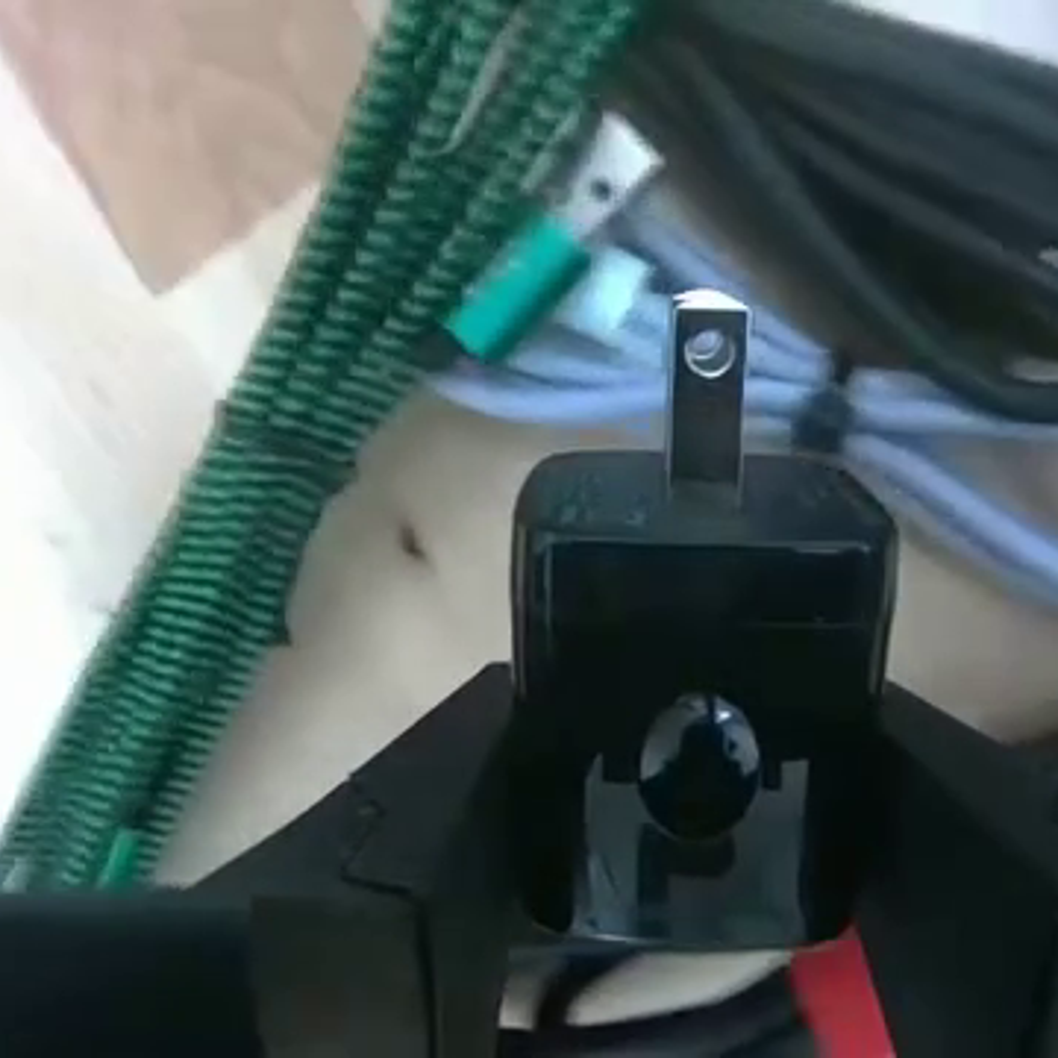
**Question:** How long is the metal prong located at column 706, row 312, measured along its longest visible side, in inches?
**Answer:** 0.7 inches

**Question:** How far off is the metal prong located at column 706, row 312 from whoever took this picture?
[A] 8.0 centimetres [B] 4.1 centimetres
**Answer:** A

